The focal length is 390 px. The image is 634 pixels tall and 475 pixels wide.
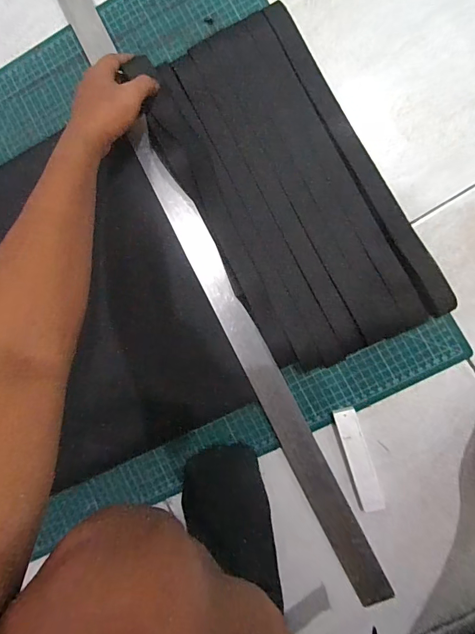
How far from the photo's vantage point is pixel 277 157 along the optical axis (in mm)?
441

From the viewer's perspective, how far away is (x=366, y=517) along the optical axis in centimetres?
51.1

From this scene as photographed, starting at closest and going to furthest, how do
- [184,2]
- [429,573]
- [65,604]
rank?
[65,604]
[184,2]
[429,573]

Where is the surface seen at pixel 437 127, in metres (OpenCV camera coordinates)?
(0.231, -0.226, 0.441)

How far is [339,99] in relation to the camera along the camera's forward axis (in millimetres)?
440

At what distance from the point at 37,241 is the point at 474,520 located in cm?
55.2

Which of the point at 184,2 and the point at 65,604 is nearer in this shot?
the point at 65,604

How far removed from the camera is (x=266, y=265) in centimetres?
46.2

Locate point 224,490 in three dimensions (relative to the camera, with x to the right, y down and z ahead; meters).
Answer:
(-0.021, 0.199, 0.517)

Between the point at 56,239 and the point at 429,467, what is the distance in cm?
47.3

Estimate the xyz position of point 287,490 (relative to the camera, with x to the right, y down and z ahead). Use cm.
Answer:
(5.3, 19.2, 50.8)

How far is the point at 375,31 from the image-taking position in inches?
16.68

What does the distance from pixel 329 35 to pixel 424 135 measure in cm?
16.6

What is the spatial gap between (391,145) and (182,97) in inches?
10.05

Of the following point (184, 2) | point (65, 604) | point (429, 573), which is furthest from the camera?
point (429, 573)

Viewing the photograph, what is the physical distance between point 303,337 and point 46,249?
304mm

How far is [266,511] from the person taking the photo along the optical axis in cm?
51.1

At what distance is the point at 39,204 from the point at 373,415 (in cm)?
42.9

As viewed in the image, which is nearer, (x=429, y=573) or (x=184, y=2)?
(x=184, y=2)

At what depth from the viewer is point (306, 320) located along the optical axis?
18.67 inches

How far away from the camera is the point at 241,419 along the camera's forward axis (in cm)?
50.6

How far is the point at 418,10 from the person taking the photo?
1.367 ft
